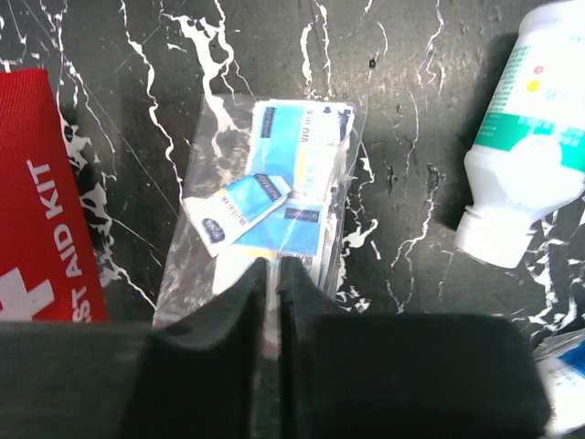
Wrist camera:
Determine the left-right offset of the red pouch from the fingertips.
left 10.2 cm

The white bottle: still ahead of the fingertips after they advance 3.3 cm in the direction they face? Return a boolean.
false

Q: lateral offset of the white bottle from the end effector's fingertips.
right 9.6 cm

